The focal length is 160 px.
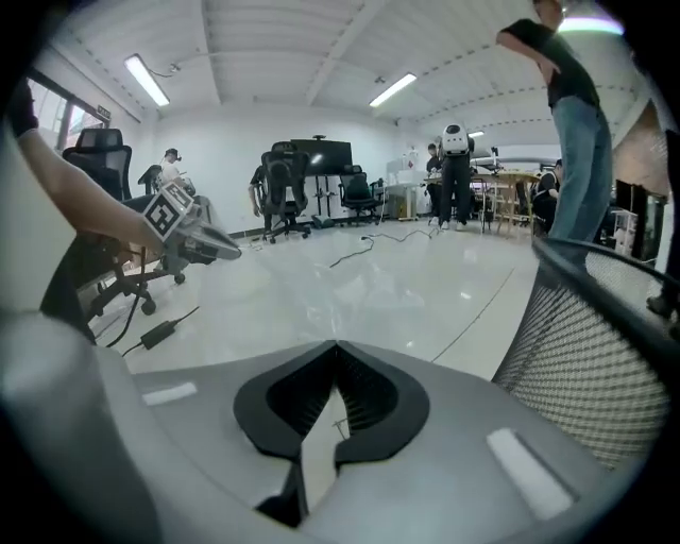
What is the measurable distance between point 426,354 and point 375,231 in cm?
190.9

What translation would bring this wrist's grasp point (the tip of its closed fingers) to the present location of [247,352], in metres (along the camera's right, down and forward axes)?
(-0.218, 0.155, 0.227)

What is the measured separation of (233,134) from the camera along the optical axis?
2217mm

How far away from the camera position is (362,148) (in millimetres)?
3384

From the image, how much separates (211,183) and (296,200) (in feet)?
7.07

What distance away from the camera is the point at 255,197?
185.6cm

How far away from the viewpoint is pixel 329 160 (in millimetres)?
2833

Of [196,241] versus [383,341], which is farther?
[383,341]

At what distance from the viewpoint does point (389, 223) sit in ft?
9.62

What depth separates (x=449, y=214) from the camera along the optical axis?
6.170 ft

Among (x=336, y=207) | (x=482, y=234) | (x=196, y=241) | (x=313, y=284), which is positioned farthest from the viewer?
(x=336, y=207)

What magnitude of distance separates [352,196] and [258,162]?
196.6 cm

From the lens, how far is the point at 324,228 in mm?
2784

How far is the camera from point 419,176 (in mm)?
2780

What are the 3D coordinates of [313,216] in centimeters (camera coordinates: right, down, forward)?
(-49.2, -98.4, 301.7)

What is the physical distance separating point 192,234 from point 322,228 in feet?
8.79

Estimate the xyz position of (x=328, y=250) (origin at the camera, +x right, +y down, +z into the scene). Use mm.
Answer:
(-82, -131, 1253)

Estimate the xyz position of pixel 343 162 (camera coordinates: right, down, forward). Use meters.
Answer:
(0.090, -2.139, 2.937)

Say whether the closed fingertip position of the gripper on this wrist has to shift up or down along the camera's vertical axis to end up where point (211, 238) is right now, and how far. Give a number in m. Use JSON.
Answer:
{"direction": "up", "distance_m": 0.110}

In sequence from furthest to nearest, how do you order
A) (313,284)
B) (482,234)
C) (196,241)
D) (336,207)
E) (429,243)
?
(336,207), (482,234), (429,243), (313,284), (196,241)

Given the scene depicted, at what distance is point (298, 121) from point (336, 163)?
4.243ft

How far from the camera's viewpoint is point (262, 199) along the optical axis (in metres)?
1.80

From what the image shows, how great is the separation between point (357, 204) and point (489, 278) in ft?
7.92

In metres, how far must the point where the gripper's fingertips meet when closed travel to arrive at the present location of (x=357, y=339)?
0.29

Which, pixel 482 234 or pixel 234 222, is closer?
pixel 482 234

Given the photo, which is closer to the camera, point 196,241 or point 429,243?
point 196,241

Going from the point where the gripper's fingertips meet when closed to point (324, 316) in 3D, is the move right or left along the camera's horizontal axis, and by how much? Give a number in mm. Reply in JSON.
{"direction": "left", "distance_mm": 37}
